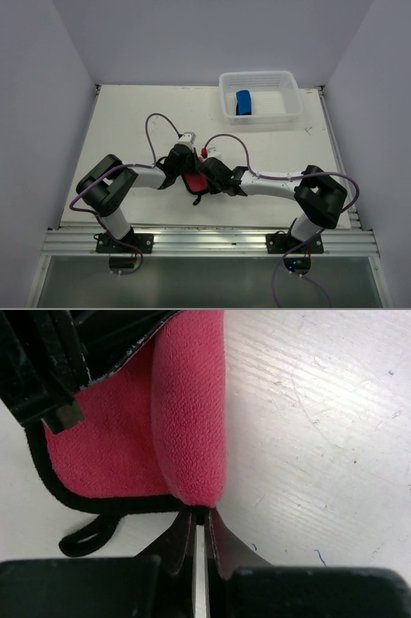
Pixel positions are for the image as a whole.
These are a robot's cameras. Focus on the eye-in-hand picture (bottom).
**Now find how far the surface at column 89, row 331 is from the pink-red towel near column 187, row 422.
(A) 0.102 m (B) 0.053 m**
(B)

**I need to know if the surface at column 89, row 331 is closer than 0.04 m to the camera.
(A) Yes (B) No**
(B)

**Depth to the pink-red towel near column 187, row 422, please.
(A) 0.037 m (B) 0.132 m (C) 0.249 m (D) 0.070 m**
(B)

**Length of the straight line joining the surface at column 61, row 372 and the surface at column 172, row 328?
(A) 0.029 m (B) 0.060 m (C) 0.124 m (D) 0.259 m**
(B)

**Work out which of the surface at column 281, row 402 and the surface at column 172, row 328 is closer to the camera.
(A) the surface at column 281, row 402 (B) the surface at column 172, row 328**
(B)

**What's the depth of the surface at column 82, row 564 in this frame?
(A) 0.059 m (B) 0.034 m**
(B)

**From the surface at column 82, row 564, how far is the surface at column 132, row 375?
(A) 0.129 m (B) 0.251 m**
(A)

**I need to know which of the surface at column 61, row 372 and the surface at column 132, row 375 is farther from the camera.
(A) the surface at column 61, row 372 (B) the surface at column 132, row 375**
(B)

